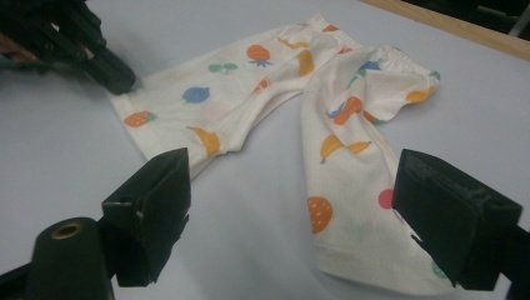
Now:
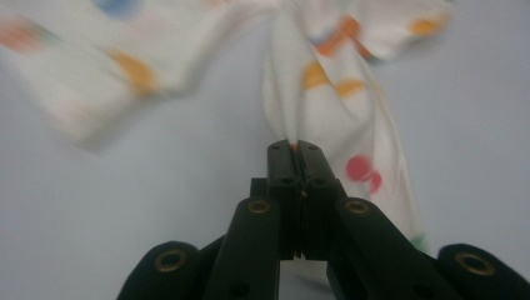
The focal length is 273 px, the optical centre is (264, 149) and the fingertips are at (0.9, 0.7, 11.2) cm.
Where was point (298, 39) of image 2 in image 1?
[316, 117]
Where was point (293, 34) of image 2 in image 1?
[313, 114]
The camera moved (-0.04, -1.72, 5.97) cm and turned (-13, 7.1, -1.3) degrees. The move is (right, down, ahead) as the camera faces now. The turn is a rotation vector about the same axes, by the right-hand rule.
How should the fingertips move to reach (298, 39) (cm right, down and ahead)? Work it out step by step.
In image 1: (316, 117)
Lens distortion: small, but the point shifts too little to triangulate reliably
Estimated depth ≈ 17.1 cm
Right of the camera = (x - centre x) × depth / focal length = (298 - 264) × 17.1 / 273 = 2.1 cm
Down from the camera = (y - centre y) × depth / focal length = (39 - 149) × 17.1 / 273 = -6.9 cm
From the fingertips = (right, down, depth) - fingertips = (2.1, -6.9, 17.1) - (0.9, 0.7, 11.2) = (1.2, -7.6, 5.9) cm
If I closed now, would that point be between the fingertips? no
